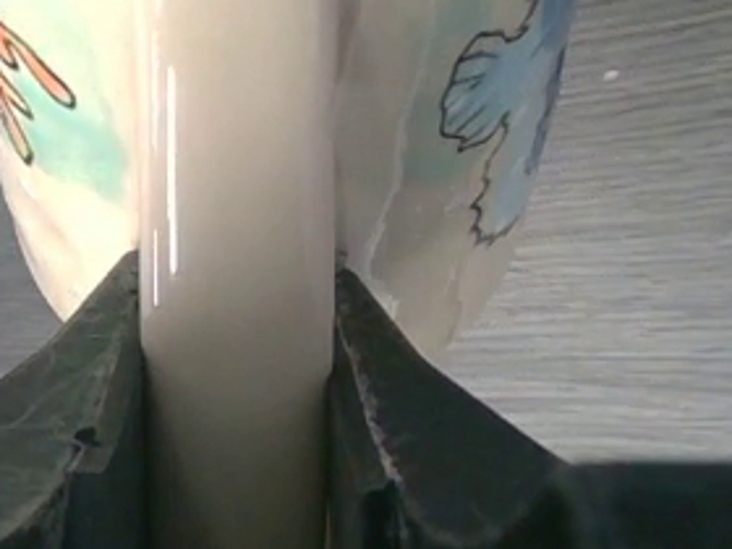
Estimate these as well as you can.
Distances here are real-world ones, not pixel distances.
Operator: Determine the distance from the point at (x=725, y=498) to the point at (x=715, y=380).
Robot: Approx. 25.0 cm
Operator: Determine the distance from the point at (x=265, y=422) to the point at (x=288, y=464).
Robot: Approx. 0.6 cm
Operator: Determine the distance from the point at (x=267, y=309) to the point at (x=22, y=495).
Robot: Approx. 3.5 cm
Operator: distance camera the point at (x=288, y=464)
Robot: Approx. 11.4 cm
